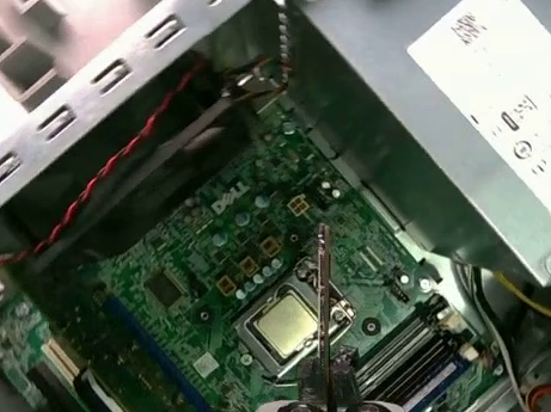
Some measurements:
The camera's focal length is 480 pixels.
What's the distance to the grey power supply at (429,129) from the camera position? (Unit: inches) Use a full sentence.

The distance between the lens and the grey power supply at (429,129) is 6.4 inches.

How far is the spot at (80,307) from where the picture was taken? (Unit: inches) Use a full sentence.

The distance between the lens and the spot at (80,307) is 10.4 inches.

Which is farther away in this picture, the large white label at (525,98) or the spot at (83,30)? Use a full sentence.

Given the large white label at (525,98) and the spot at (83,30), the farther one from the lens is the spot at (83,30).

Say the depth of the spot at (371,165). (Unit: inches) Use a full sentence.

Along the camera's viewing axis, the spot at (371,165) is 10.1 inches out.

Does the spot at (330,74) or the spot at (207,266) sit farther from the camera? Use a full sentence.

Of the spot at (330,74) and the spot at (207,266), the one sitting further away is the spot at (207,266).

How far is the grey power supply at (429,129) located from the large white label at (525,98)? (Unit: inches) Use a full sentence.

Measured point to point, the grey power supply at (429,129) and the large white label at (525,98) are 1.4 inches apart.

farther from camera: the spot at (341,7) or the spot at (104,233)? Use a full sentence.

When the spot at (341,7) and the spot at (104,233) are compared by camera distance, the farther is the spot at (104,233).

